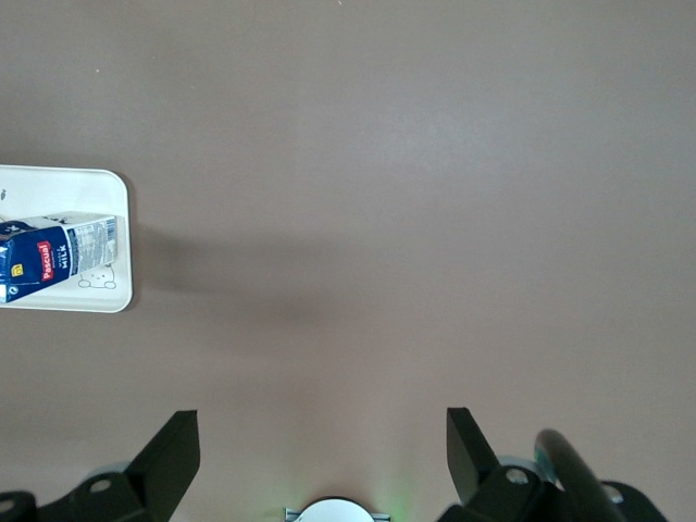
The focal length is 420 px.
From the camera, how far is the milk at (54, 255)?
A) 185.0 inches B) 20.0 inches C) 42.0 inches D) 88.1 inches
B
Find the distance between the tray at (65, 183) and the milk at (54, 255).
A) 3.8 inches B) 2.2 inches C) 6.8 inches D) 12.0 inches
C
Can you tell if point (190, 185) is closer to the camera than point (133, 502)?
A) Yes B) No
B
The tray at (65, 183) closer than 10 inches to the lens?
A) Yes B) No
B
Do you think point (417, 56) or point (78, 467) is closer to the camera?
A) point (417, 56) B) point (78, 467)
A
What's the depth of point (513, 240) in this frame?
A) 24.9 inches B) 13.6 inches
A
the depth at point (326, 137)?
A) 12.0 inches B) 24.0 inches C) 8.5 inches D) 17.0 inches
B
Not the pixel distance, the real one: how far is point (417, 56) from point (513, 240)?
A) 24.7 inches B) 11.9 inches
B
